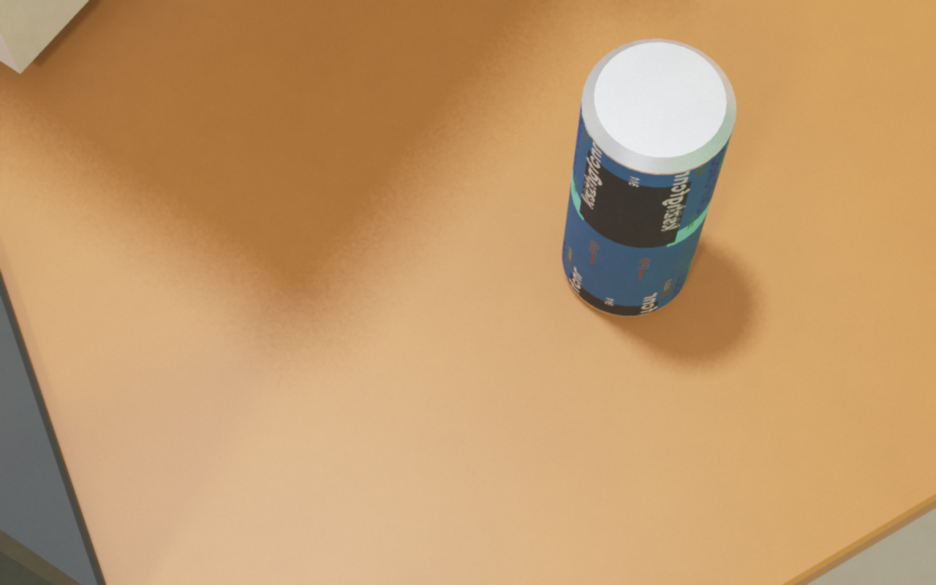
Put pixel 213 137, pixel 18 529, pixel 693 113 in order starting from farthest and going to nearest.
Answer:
pixel 213 137
pixel 18 529
pixel 693 113

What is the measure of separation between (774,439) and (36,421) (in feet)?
0.952

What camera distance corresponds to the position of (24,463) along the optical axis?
0.632m

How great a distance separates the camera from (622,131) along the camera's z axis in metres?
0.551

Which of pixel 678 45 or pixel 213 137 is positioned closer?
pixel 678 45

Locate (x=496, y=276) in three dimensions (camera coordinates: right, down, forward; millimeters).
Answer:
(12, -7, 677)

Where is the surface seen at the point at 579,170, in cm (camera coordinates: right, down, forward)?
(4.0, -4.4, 58.7)

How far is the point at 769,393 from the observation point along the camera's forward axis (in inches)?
25.85

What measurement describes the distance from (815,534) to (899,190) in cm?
15.7

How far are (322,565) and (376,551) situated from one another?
0.021m

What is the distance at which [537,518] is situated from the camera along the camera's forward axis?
636 millimetres

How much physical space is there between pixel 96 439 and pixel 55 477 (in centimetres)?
2.6

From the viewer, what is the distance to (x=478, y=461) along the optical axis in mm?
645

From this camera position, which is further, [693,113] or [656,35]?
[656,35]

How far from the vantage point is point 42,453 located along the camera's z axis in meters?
0.634

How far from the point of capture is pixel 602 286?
2.114 feet

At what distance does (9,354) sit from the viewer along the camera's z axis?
650 mm

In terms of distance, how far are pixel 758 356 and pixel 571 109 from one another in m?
0.136

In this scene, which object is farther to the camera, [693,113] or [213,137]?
[213,137]

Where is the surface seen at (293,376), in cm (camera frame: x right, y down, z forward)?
(-7.0, 3.4, 65.9)

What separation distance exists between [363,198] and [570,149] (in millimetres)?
91

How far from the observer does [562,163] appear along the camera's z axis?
0.698 m

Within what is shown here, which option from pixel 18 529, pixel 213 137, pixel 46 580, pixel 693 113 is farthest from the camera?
pixel 213 137
